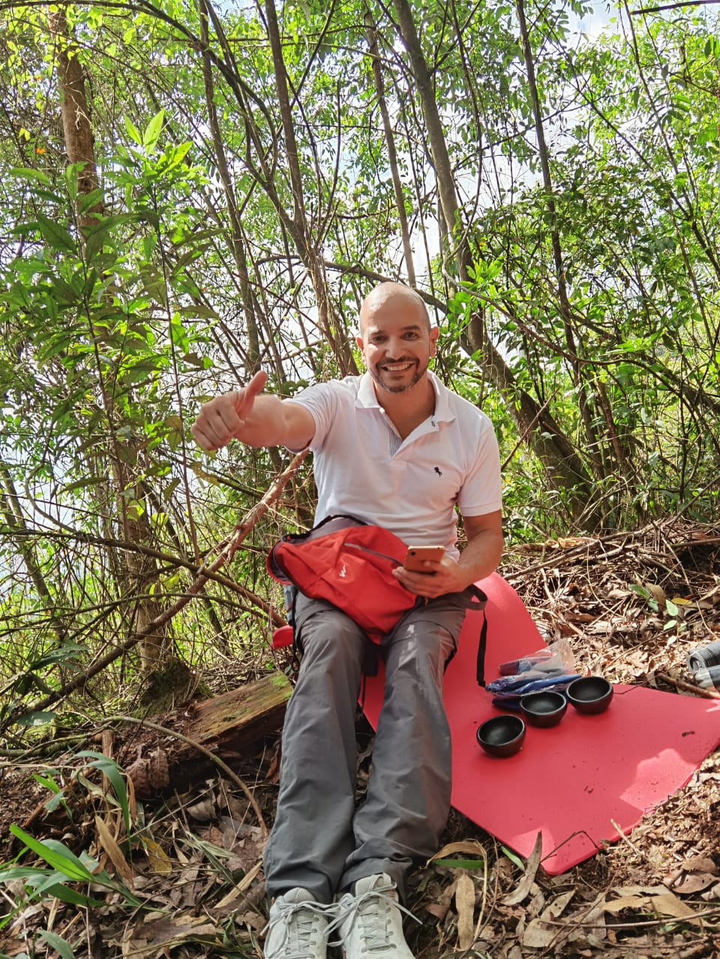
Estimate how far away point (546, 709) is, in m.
2.408
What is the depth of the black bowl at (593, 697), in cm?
240.4
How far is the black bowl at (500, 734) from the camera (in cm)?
232.4
